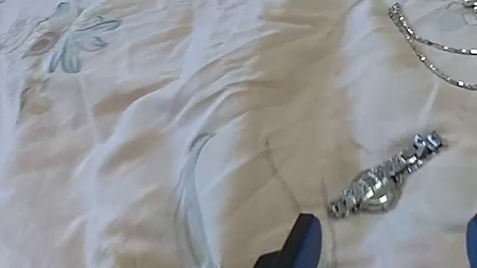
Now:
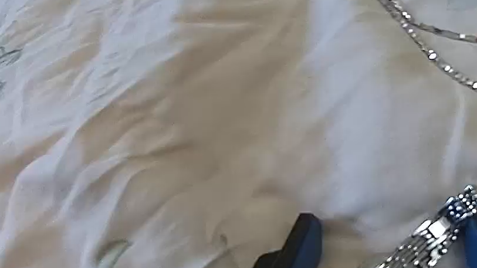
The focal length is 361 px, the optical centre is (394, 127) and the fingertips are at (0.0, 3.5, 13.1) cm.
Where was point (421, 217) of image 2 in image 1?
[398, 149]
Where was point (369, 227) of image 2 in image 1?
[367, 150]
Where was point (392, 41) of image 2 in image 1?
[396, 46]
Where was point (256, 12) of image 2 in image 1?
[313, 20]
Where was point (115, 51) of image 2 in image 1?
[215, 32]
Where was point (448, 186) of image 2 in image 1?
[418, 132]
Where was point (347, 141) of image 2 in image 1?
[359, 98]
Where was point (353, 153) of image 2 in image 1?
[362, 106]
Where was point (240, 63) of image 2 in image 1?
[302, 47]
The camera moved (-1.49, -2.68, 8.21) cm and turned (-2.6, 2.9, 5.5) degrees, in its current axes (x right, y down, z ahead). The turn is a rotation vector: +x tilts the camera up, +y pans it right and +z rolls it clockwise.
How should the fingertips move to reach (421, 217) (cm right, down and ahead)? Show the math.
In image 1: (398, 149)
Lens distortion: small
With the camera's turn undone = (398, 149) rotated by (2.6, -2.9, -5.5) degrees = (381, 133)
Parallax in y = 133 − 217 = -84 px
Pixels from centre = 133 − 127 = 6 px
Depth = (focal length × move down − pixels from centre × move ahead) / parallax = (361 × (-2.68) − 6 × 8.21) / (-84) = (-967.48 − 49.26) / (-84) = -1016.74 / (-84) = 12.1 cm
Right of the camera = (x − centre x) × depth / focal length = (421 − 394) × 12.1 / 361 = 0.9 cm
Down from the camera = (y − centre y) × depth / focal length = (217 − 127) × 12.1 / 361 = 3.0 cm
Offset = (right, down, depth) − fingertips = (0.9, 3.0, 12.1) − (0.0, 3.5, 13.1) = (0.9, -0.5, -1.0) cm
Between the fingers? yes
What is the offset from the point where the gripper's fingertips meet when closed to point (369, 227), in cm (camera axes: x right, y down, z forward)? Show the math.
In image 1: (367, 150)
Lens distortion: small
With the camera's turn undone = (367, 150) rotated by (2.6, -2.9, -5.5) degrees = (350, 137)
Parallax in y = 137 − 227 = -90 px
Pixels from centre = 137 − 127 = 10 px
Depth = (focal length × move down − pixels from centre × move ahead) / parallax = (361 × (-2.68) − 10 × 8.21) / (-90) = (-967.48 − 82.1) / (-90) = -1049.58 / (-90) = 11.7 cm
Right of the camera = (x − centre x) × depth / focal length = (369 − 394) × 11.7 / 361 = -0.8 cm
Down from the camera = (y − centre y) × depth / focal length = (227 − 127) × 11.7 / 361 = 3.2 cm
Offset = (right, down, depth) − fingertips = (-0.8, 3.2, 11.7) − (0.0, 3.5, 13.1) = (-0.8, -0.3, -1.4) cm
Between the fingers? yes
